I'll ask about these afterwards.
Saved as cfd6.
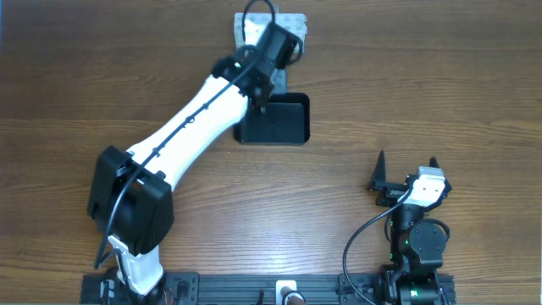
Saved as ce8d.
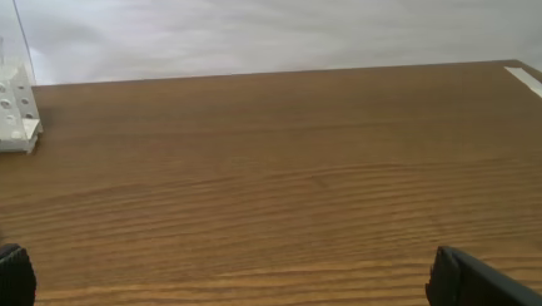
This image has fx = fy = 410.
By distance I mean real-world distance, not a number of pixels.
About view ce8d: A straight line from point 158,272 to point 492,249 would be 10.7 inches long.
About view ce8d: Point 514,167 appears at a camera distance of 18.0 inches.
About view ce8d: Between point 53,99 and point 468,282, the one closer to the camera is point 468,282.
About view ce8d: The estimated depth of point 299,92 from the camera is 23.3 inches.
